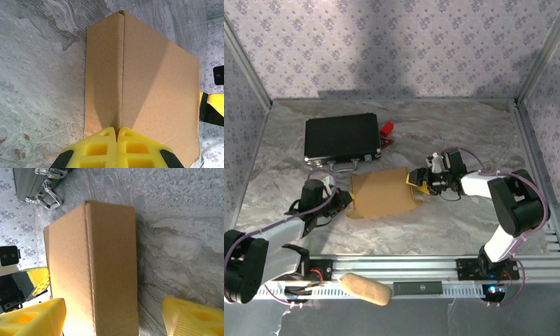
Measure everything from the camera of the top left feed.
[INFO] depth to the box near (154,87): 0.12 metres
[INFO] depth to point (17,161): 0.08 metres
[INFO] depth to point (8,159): 0.08 metres
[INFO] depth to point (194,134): 0.21 metres
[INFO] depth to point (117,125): 0.09 metres
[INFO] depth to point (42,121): 0.09 metres
